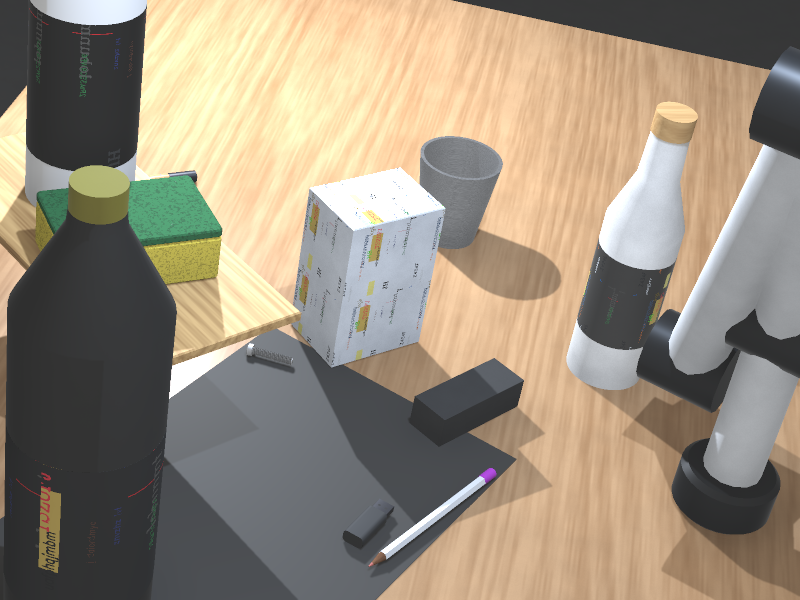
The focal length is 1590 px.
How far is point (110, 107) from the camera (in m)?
1.055
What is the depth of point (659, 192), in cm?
114.8
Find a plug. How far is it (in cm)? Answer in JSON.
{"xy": [367, 524], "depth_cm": 106.1}
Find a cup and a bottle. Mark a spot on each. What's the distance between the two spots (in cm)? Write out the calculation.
Cup: pixel (459, 191), depth ≈ 132.1 cm
Bottle: pixel (634, 258), depth ≈ 116.8 cm
Offset in the image plane ≈ 13.6 cm
Depth offset = 132.1 − 116.8 = 15.3 cm
Total distance = √(offset in the image plane² + depth offset²) = √(13.6² + 15.3²) = 20.5 cm
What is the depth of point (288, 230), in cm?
135.0
